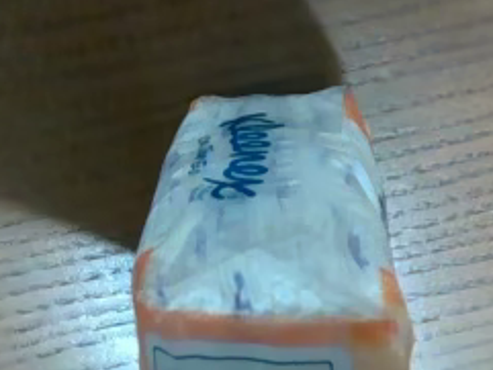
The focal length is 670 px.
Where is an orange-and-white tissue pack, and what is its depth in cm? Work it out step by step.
Location: (275, 281)
Endpoints: (138, 325), (405, 307)
Apparent size = √((405 - 138)² + (325 - 307)²) = 268 px
Actual size ≈ 2.7 cm
Depth = focal length · actual size / apparent size = 670 · 2.7 / 268 = 6.8 cm
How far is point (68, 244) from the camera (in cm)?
11.0
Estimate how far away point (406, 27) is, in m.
0.103
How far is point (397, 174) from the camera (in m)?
0.114
